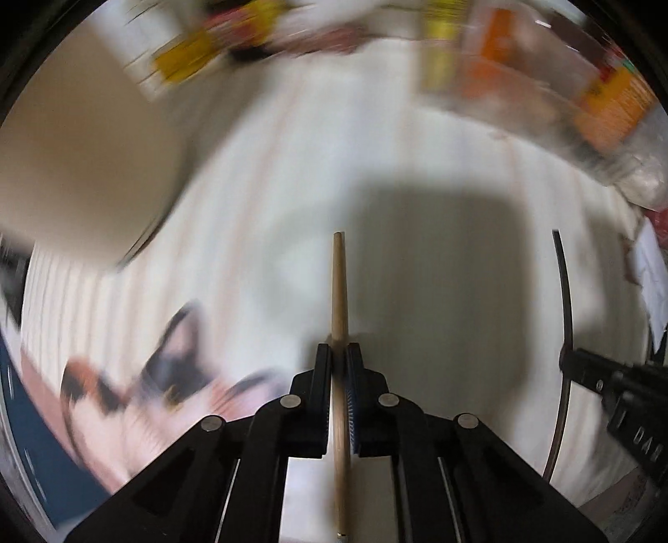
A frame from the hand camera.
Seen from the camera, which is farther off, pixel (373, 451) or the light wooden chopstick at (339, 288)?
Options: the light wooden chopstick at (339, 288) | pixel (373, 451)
the light wooden chopstick at (339, 288)
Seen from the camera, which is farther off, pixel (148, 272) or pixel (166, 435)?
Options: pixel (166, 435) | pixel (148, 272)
pixel (148, 272)
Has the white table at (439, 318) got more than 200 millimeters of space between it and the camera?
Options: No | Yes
No
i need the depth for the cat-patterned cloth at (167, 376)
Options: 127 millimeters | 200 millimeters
127 millimeters
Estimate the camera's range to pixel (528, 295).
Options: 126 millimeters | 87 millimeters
126 millimeters
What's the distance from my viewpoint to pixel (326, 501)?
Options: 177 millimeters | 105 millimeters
105 millimeters
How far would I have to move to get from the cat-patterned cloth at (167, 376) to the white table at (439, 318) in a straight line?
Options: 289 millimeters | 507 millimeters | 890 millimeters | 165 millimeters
165 millimeters
